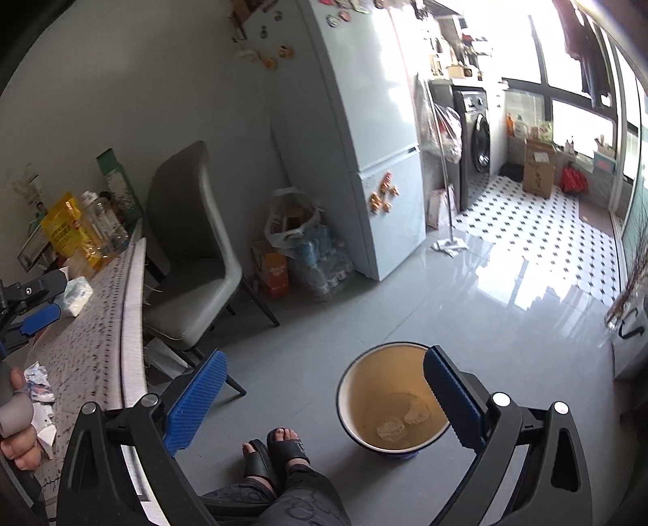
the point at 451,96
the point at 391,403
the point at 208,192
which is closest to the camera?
the point at 391,403

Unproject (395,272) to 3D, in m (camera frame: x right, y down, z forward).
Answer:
(0.366, -0.027, 1.245)

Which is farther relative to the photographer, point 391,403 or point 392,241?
point 392,241

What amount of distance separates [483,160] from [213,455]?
2.307 metres

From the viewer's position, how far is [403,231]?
3.808 feet

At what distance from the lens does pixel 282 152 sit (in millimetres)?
1110

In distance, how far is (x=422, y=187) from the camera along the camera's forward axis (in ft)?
3.727

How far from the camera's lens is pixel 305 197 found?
1173 mm

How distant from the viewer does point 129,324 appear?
0.280 meters

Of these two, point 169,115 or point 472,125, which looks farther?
point 472,125

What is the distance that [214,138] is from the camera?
0.938m

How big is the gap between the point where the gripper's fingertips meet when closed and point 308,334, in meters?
0.990

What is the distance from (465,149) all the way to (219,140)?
4.487 feet

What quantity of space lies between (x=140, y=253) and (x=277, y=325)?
781 mm

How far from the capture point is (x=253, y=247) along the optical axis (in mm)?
1267

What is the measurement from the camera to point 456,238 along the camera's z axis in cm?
130.3

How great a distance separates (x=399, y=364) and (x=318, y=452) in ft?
1.525

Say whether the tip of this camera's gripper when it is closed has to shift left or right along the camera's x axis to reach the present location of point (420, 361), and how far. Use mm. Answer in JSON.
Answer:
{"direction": "right", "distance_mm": 209}

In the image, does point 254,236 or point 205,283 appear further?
point 254,236

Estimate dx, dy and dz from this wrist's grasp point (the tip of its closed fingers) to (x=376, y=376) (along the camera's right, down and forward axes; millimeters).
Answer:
(122, 197, 419)

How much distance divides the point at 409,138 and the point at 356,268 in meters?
0.702

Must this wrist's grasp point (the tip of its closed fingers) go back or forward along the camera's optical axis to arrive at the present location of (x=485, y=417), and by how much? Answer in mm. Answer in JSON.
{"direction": "back", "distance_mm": 72}

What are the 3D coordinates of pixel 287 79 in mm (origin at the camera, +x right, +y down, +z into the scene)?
(-143, -777, 741)

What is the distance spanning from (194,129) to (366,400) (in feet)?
4.049

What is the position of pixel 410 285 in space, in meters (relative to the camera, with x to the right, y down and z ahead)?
(0.419, 0.039, 1.150)

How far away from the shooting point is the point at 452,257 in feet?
3.992

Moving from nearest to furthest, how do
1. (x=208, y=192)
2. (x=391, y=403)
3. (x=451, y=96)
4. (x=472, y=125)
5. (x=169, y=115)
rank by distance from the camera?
(x=391, y=403), (x=208, y=192), (x=169, y=115), (x=451, y=96), (x=472, y=125)
